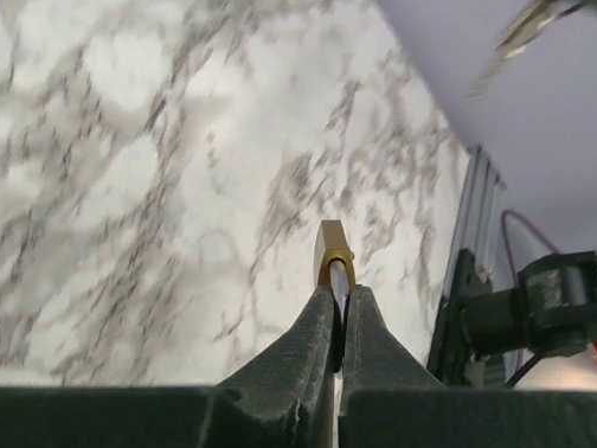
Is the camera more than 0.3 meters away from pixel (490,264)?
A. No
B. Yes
B.
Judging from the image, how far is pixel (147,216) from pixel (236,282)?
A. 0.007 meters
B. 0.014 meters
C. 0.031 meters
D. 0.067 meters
D.
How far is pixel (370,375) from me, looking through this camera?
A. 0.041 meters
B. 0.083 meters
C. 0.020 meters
B.
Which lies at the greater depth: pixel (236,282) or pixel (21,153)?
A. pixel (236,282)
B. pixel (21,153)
A.
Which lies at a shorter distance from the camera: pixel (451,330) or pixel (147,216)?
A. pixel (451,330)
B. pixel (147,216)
B.
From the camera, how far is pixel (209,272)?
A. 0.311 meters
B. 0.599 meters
A.
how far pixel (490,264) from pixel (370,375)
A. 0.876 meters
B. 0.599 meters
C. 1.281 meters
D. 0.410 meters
B.
